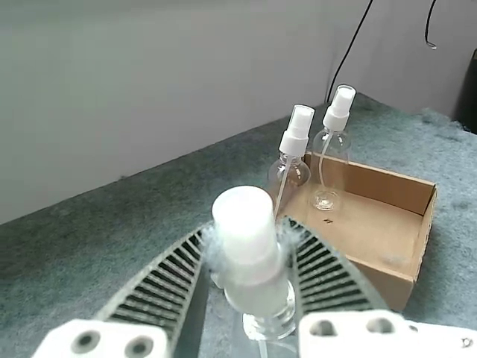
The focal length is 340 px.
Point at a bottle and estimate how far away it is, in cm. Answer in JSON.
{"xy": [332, 143], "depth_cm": 35.9}
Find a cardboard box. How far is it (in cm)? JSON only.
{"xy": [380, 227], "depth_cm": 37.7}
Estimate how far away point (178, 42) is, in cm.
43.5
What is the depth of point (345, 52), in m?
0.648
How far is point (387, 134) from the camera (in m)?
0.559
